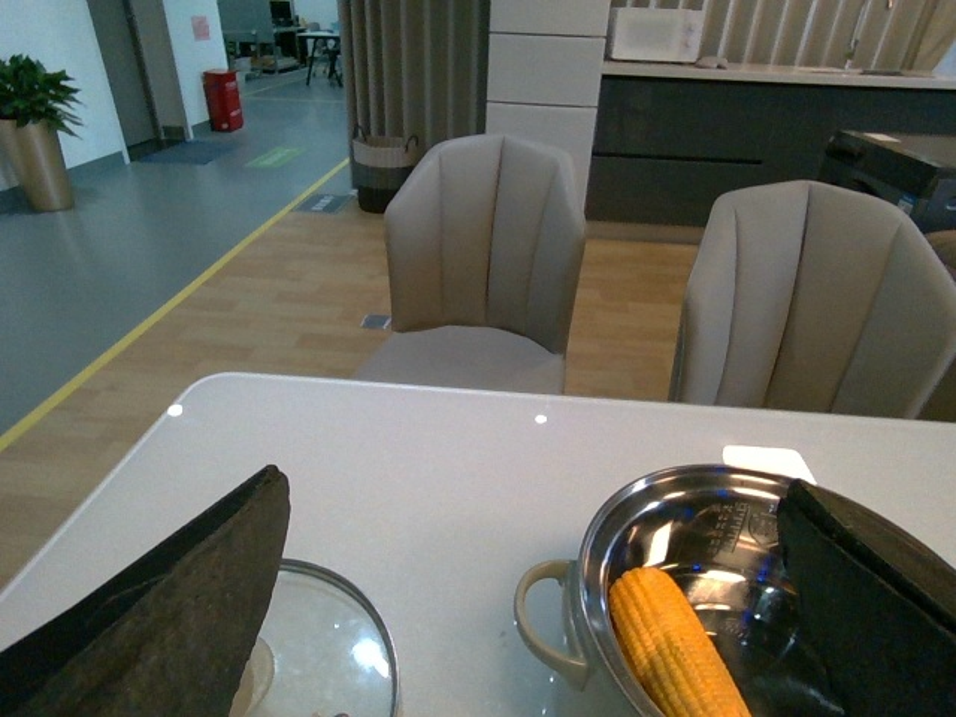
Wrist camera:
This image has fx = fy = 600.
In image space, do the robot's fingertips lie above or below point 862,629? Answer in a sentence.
The robot's fingertips appear above point 862,629 in the picture.
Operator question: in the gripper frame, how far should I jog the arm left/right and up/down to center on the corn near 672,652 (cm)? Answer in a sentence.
Aligning the claw with the corn near 672,652 in the gripper's frame takes 10.4 centimetres right and 24.1 centimetres down.
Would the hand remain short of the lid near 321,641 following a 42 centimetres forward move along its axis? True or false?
False
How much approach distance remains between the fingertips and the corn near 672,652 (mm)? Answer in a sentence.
In the pointing direction, the distance still to close between the jaws and the corn near 672,652 is 134 millimetres.
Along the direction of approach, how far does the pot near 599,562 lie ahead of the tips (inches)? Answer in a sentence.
Along the gripper's pointing direction, the pot near 599,562 lies ahead of the fingertips by 7.3 inches.
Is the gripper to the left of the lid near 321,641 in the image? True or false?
False
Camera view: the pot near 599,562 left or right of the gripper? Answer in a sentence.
To center on the pot near 599,562, the arm must translate right.
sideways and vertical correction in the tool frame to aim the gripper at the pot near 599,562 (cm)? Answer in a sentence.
To center the pot near 599,562 on the tool axis, the gripper moves 6.9 centimetres right and 22.3 centimetres down.
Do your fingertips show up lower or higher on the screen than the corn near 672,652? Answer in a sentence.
The fingertips are higher in the 2D image.
